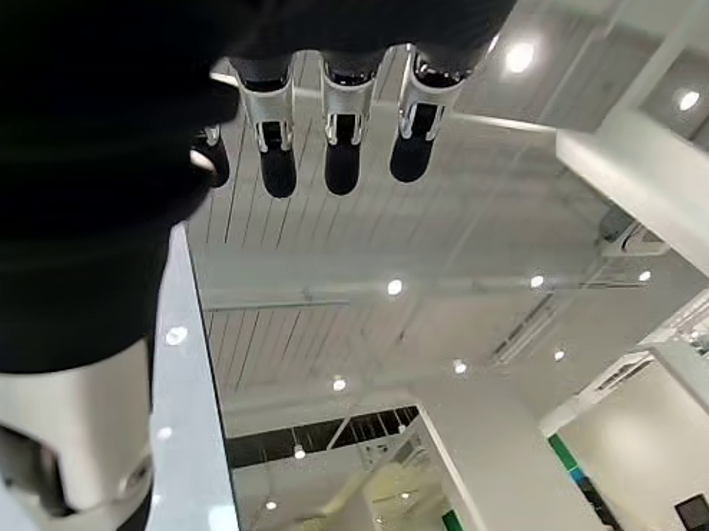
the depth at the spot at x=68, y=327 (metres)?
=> 0.062
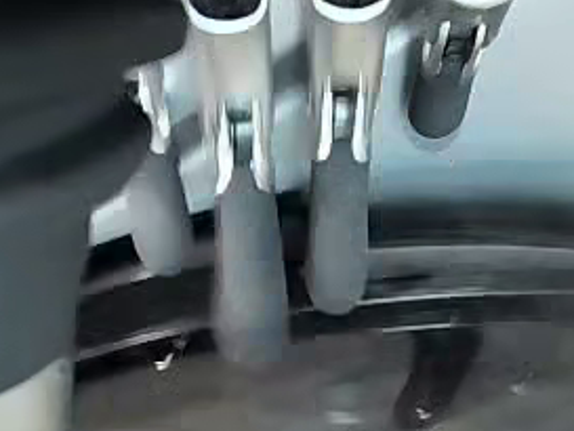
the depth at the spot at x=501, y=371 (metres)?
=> 0.200
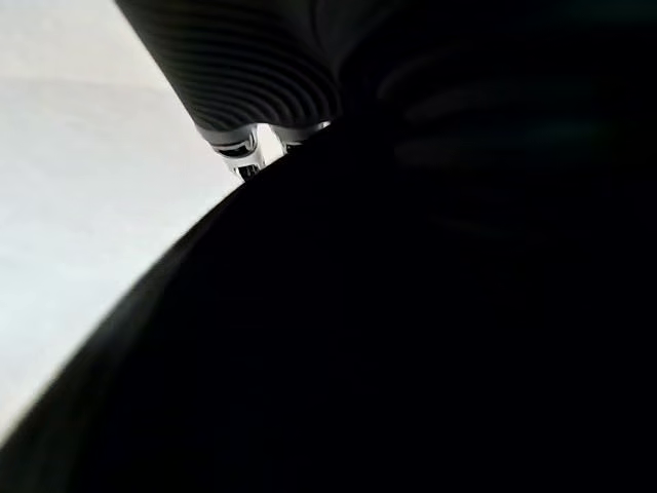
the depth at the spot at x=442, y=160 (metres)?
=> 0.055
